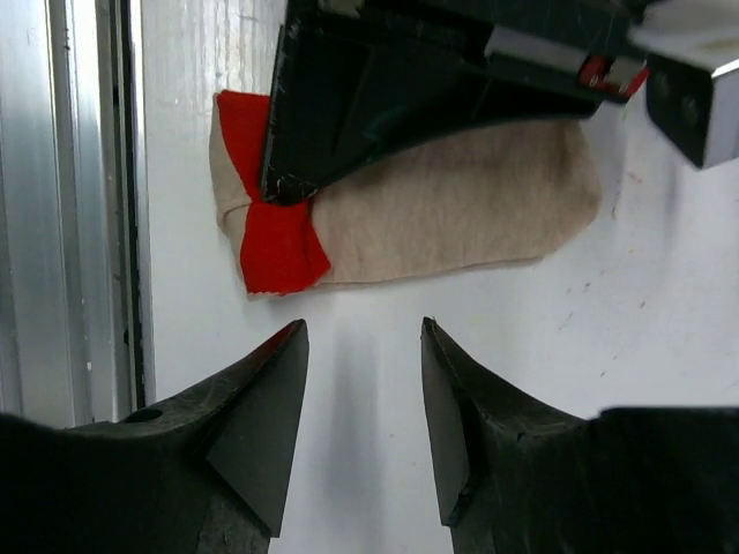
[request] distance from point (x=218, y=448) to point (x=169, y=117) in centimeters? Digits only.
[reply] 16.6
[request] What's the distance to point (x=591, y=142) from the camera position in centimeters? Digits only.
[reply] 20.9
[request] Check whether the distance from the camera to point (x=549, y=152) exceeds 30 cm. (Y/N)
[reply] N.
